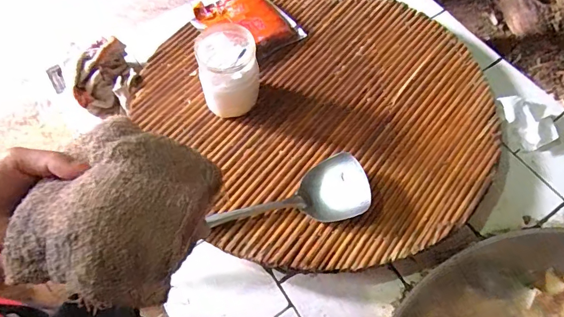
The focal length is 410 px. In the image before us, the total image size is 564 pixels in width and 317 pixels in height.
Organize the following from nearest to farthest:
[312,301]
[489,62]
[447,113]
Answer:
1. [312,301]
2. [447,113]
3. [489,62]

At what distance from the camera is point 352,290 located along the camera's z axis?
0.578 metres

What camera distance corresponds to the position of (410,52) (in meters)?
0.718

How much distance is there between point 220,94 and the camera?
58.5 centimetres

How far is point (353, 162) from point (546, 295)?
36.2 cm

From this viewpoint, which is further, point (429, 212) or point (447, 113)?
point (447, 113)

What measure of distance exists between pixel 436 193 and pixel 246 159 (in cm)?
28.3

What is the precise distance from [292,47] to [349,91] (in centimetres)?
12.4

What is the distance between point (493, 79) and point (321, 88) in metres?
0.339

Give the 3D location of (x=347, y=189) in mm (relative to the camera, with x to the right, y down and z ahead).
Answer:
(91, 43, 563)

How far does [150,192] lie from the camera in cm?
31.3

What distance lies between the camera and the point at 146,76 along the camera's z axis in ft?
2.234

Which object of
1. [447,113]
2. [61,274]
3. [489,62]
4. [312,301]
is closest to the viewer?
[61,274]

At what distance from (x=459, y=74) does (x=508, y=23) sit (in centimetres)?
142.4

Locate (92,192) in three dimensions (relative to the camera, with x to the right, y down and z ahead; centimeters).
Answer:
(-13.7, 2.4, 29.9)

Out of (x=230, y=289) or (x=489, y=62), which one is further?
(x=489, y=62)

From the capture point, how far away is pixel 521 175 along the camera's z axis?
0.659 metres

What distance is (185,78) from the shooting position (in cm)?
67.4

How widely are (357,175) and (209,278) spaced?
0.257 metres

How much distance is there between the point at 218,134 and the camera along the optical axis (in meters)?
0.631

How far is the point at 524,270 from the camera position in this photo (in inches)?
23.96

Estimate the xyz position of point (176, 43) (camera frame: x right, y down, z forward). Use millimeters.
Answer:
(-177, -194, 697)

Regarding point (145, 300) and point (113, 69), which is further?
point (113, 69)
